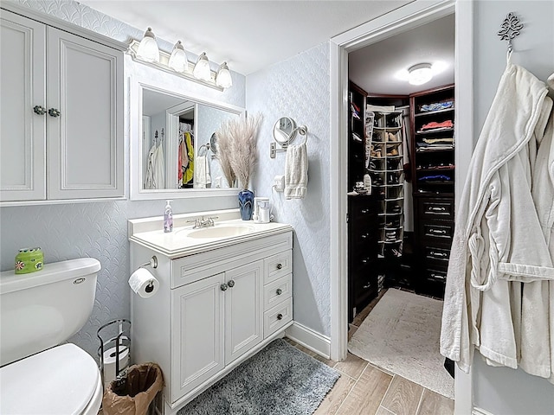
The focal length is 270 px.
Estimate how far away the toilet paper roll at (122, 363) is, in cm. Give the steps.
Opposite edges: (125, 345), (105, 385)
Actual size: about 25.7 cm
Apparent size = sqrt((125 - 105)^2 + (385 - 345)^2) = 45 px
Depth = focal length * actual size / apparent size = 270 * 25.7 / 45 = 154.2 cm
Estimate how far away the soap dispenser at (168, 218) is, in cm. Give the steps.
Opposite edges: (168, 200), (168, 232)
Actual size: about 21.8 cm
Apparent size = 232 - 200 = 32 px
Depth = focal length * actual size / apparent size = 270 * 21.8 / 32 = 183.9 cm
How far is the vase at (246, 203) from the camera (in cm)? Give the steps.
Opposite edges: (246, 189), (246, 220)
Actual size: about 26.3 cm
Apparent size = 220 - 189 = 31 px
Depth = focal length * actual size / apparent size = 270 * 26.3 / 31 = 229.1 cm
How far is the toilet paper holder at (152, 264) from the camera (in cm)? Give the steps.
Opposite edges: (151, 257), (151, 291)
Actual size: about 18.0 cm
Apparent size = 291 - 257 = 34 px
Depth = focal length * actual size / apparent size = 270 * 18.0 / 34 = 142.9 cm
